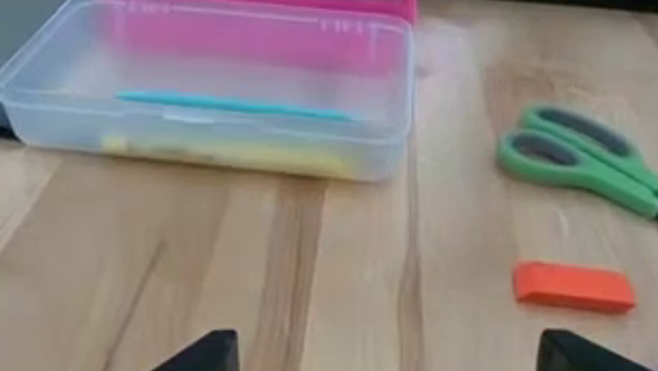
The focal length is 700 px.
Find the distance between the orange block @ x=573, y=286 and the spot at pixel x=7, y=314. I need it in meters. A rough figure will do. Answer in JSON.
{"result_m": 0.24}

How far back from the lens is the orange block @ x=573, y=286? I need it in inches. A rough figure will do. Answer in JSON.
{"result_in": 12}

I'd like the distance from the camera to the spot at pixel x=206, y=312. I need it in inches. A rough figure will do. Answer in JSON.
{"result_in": 11}

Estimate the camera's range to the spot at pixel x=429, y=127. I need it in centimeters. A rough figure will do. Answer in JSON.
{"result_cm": 42}

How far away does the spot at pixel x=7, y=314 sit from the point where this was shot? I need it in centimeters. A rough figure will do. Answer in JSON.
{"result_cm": 27}

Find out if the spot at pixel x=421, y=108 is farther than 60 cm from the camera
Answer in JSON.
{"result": false}

